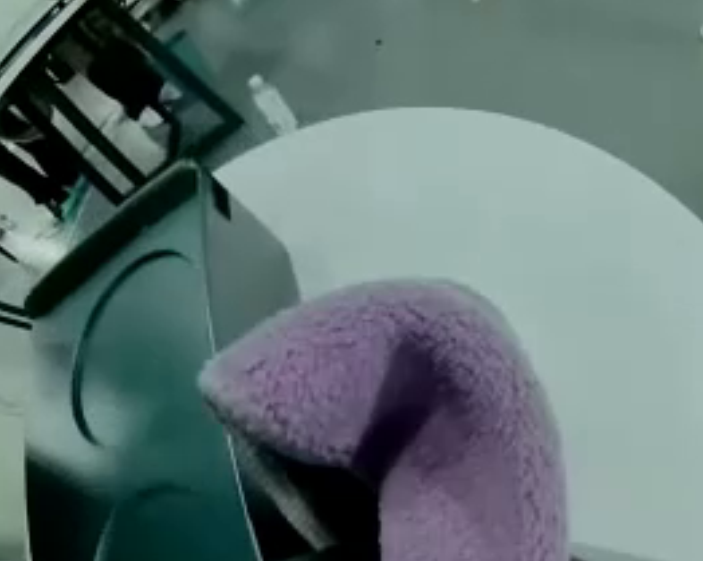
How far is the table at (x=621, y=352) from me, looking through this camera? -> 14.4 centimeters
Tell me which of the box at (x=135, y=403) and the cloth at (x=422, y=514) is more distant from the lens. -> The box
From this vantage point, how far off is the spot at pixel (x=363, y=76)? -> 155.0 centimeters
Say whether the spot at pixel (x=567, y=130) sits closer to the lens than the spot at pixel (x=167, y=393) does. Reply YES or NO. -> NO
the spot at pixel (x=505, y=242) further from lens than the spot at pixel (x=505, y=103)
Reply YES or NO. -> NO
